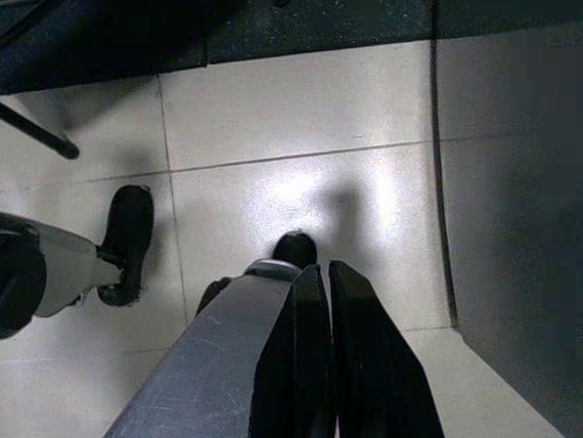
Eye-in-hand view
1. Which of these two is further from the camera: pixel <447, 219>, pixel <180, 239>?
pixel <180, 239>
2. What's the camera's distance to pixel <166, 199> in mm? Roughly is fine.
650
3. how about pixel <341, 165>, is it farther than 500 mm from the camera
Write 1 for yes and 0 for no.
1
4. Along the viewing direction, how far away is pixel <16, 16> in mm? Roughly is fine.
630
5. Any idea how far pixel <166, 199> is from pixel <447, 219> in mm? Roughly is fine.
423
6. Measure the straight-line distance from pixel <16, 16> to pixel <180, 239>. Give it in mm. Roughly is fine.
430
7. How far off is pixel <32, 211> from whoever took this picture in mm? Roughly is fine.
661
